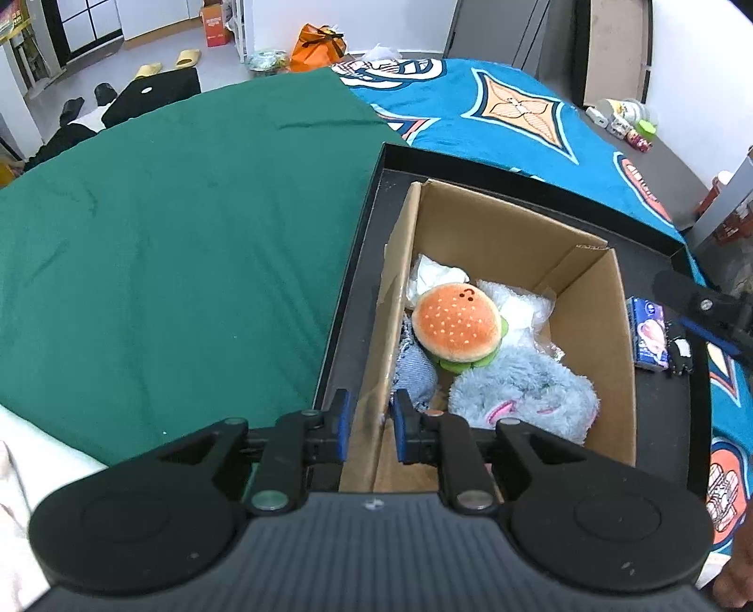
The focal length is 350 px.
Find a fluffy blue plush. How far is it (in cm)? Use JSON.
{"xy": [523, 391], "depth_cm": 17.2}
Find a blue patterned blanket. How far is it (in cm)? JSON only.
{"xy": [518, 113], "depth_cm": 42.1}
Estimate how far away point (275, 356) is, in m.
0.241
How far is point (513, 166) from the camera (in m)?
0.364
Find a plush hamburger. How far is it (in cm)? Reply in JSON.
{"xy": [457, 323], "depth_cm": 19.4}
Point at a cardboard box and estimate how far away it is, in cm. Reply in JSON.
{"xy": [588, 301], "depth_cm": 21.1}
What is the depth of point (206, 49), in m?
1.262
